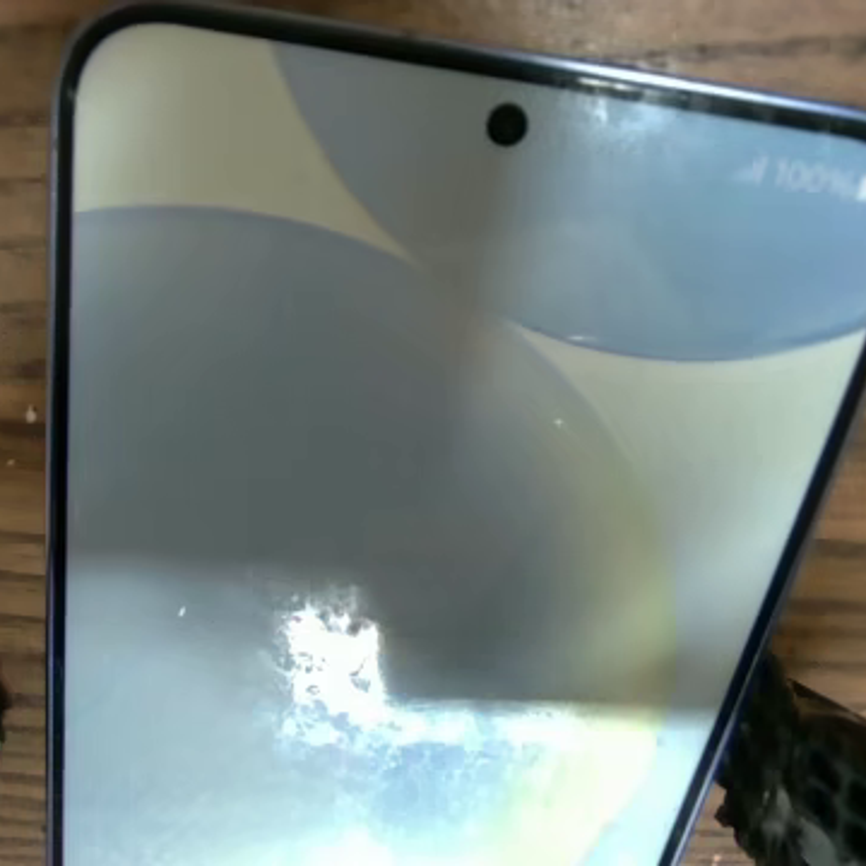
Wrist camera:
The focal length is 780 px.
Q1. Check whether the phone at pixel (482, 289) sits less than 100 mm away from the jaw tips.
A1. Yes.

